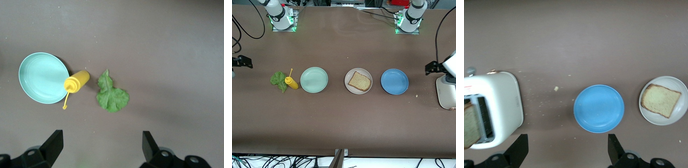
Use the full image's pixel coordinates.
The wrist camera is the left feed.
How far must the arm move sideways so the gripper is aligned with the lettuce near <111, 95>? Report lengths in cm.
Right 0.9 cm
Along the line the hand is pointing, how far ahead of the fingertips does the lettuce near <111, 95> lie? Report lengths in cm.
36.2 cm
